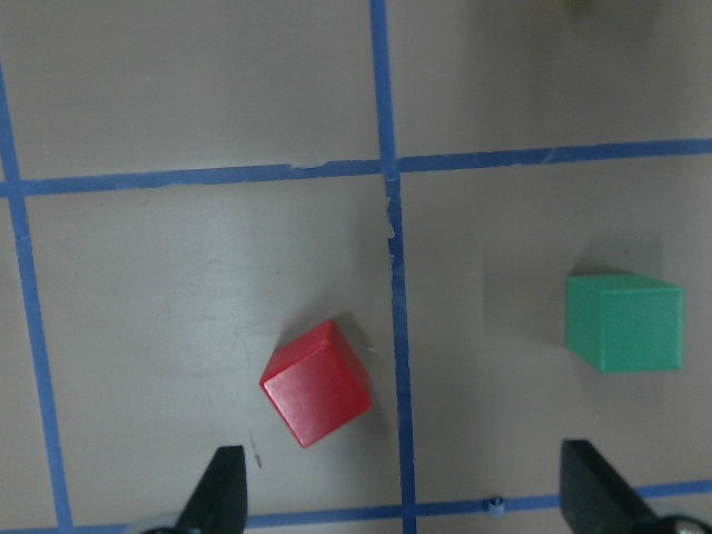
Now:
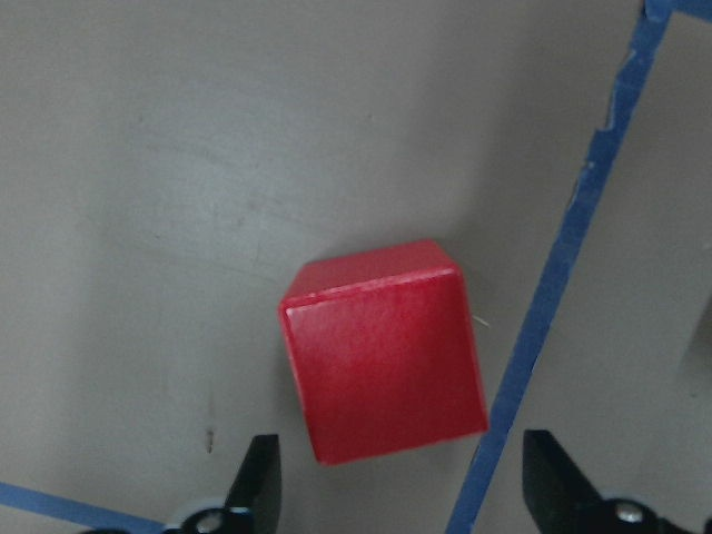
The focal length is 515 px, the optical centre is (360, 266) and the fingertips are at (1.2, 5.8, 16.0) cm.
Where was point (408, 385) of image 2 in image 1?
[325, 396]
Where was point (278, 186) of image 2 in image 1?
[246, 320]
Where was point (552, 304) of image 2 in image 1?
[404, 328]
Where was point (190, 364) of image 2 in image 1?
[235, 424]
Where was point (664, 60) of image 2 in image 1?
[406, 195]
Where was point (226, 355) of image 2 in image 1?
[251, 413]
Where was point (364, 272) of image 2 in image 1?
[295, 351]
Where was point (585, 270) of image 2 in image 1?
[413, 306]
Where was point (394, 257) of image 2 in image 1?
[309, 338]
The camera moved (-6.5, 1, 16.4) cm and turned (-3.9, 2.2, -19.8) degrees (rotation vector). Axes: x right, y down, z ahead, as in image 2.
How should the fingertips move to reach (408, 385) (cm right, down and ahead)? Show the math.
Same point in image 1: (325, 396)
Lens distortion: small
Corrected for the turn = (325, 396) rotated by (3.9, -2.2, 19.8) degrees = (270, 338)
Disparity in x = 270 - 408 = -138 px
Pixels from centre = 270 - 360 = -90 px
Depth = (focal length * move right - pixels from centre * move ahead) / disparity = (515 * (-6.5) - (-90) * 16.4) / (-138) = (-3347.5 - (-1476)) / (-138) = -1871.5 / (-138) = 13.6 cm
Right of the camera = (x - centre x) * depth / focal length = (408 - 360) * 13.6 / 515 = 1.3 cm
Down from the camera = (y - centre y) * depth / focal length = (385 - 266) * 13.6 / 515 = 3.1 cm
From the fingertips = (right, down, depth) - fingertips = (1.3, 3.1, 13.6) - (1.2, 5.8, 16.0) = (0.1, -2.7, -2.4) cm
Would closing now pinch that exact spot? no
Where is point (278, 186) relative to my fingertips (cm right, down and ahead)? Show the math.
Same point in image 1: (246, 320)
Lens distortion: small
Corrected for the turn = (246, 320) rotated by (3.9, -2.2, 19.8) degrees = (220, 240)
Disparity in x = 220 - 278 = -58 px
Pixels from centre = 220 - 360 = -140 px
Depth = (focal length * move right - pixels from centre * move ahead) / disparity = (515 * (-6.5) - (-140) * 16.4) / (-58) = (-3347.5 - (-2296)) / (-58) = -1051.5 / (-58) = 18.1 cm
Right of the camera = (x - centre x) * depth / focal length = (278 - 360) * 18.1 / 515 = -2.9 cm
Down from the camera = (y - centre y) * depth / focal length = (186 - 266) * 18.1 / 515 = -2.8 cm
From the fingertips = (right, down, depth) - fingertips = (-2.9, -2.8, 18.1) - (1.2, 5.8, 16.0) = (-4.1, -8.6, 2.1) cm
Would closing now pinch that exact spot? no
